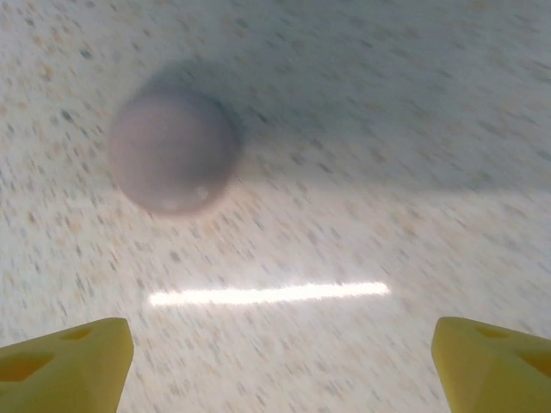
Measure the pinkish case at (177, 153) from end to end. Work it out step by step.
Real size ≈ 4.8 cm
Endpoints: (109, 153), (239, 153)
Size in the image = 239 − 109 = 130 px
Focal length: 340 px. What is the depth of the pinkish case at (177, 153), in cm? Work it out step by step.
Distance = focal length × real size / size in the image = 340 × 4.8 / 130 = 12.6 cm
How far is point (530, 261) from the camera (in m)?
0.141
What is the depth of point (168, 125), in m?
0.117
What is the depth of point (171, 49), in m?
0.129
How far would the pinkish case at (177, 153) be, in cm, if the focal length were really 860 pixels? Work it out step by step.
Distance = focal length × real size / size in the image = 860 × 4.8 / 130 = 31.8 cm
